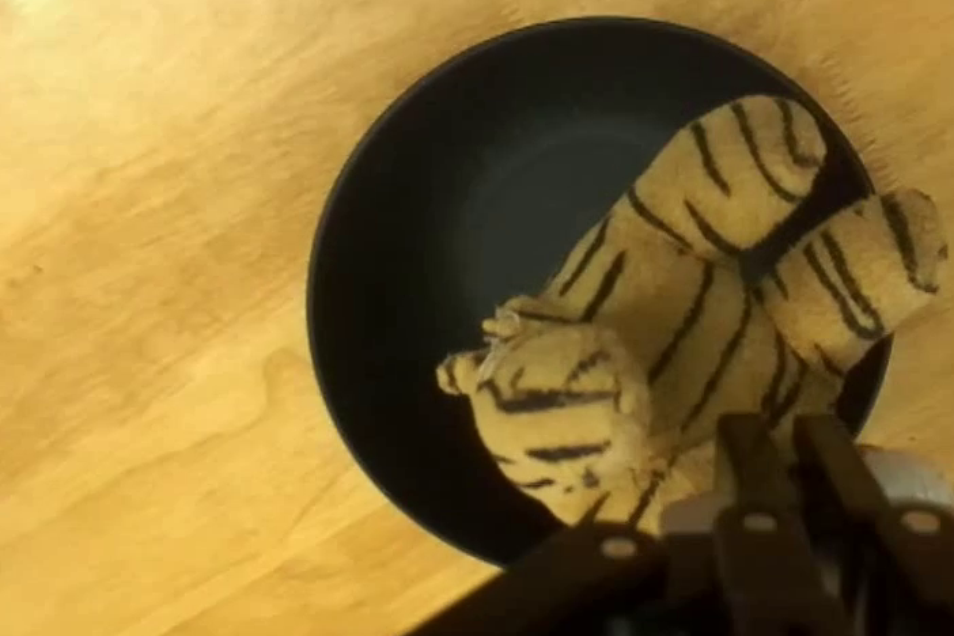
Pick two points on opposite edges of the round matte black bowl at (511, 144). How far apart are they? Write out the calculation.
Real span ≈ 16.2 cm
Opposite edges: (349, 448), (728, 44)
Span in pixels = √((728 − 349)² + (448 − 44)²) = 554 px
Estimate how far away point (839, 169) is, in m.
0.28
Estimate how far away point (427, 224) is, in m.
0.33
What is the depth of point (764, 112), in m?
0.19
